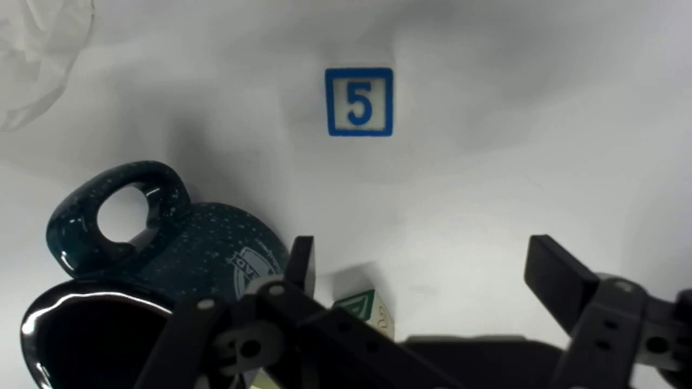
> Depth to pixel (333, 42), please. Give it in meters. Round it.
0.20
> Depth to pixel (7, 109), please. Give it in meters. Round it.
0.19
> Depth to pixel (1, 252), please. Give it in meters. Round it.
0.29
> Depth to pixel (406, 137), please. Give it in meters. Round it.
0.21
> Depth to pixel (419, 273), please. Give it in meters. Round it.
0.24
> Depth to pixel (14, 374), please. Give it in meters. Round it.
0.34
